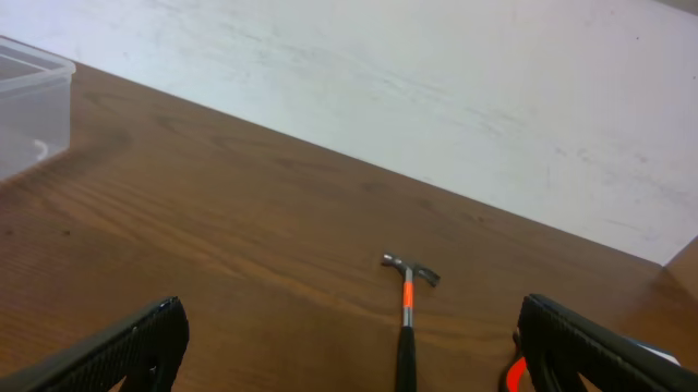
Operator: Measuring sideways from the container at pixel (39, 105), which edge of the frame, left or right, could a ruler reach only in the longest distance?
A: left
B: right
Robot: B
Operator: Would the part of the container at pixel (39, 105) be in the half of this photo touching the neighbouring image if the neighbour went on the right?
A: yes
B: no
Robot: B
